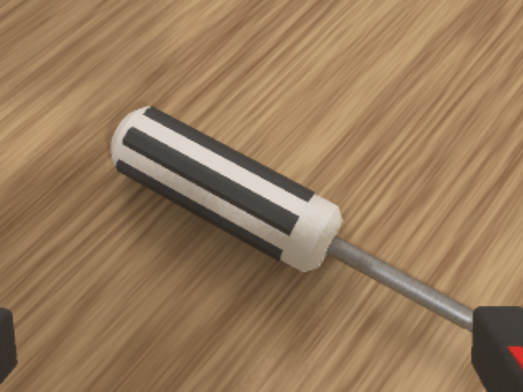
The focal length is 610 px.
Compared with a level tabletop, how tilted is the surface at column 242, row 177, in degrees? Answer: 8°
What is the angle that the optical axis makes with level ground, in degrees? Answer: 67°
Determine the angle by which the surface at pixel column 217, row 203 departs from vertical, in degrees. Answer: 37°
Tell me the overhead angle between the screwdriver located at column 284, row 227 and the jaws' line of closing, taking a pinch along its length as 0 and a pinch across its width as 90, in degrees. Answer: 29°
